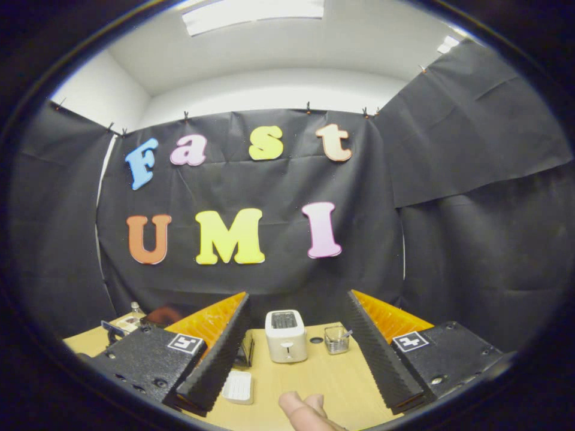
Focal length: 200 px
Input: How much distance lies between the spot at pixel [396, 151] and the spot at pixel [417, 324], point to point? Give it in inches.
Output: 45.3 in
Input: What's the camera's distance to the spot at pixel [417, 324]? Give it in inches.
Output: 3.0 in
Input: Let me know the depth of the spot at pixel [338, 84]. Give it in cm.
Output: 126.3 cm
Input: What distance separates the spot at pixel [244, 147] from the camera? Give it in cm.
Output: 106.8 cm
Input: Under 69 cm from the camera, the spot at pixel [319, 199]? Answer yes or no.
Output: no
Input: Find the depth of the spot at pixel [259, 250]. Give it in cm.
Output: 97.2 cm
